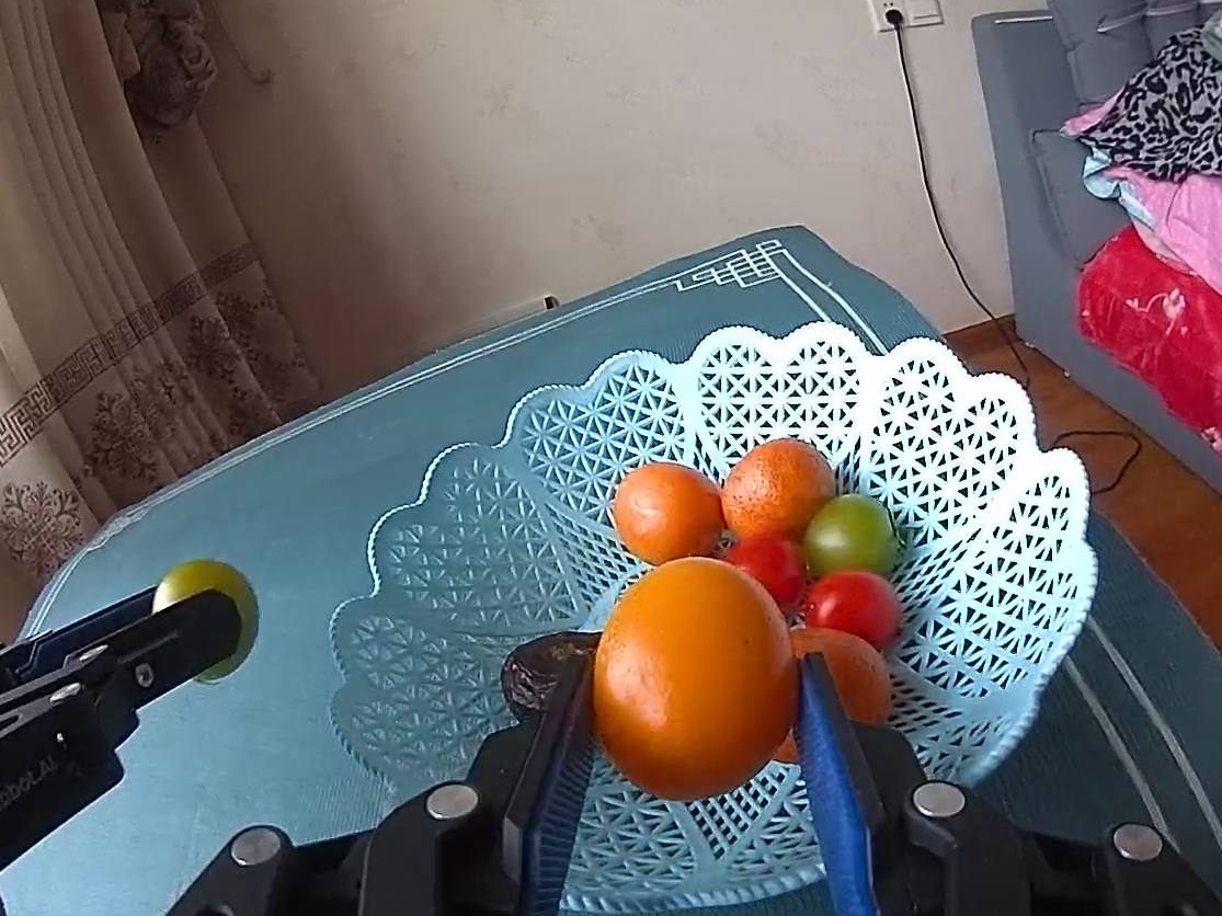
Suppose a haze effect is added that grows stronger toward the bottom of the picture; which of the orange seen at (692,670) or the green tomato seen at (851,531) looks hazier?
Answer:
The orange.
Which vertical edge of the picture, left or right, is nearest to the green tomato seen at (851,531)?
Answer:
Right.
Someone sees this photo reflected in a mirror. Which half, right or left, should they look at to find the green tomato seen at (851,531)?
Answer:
Left.
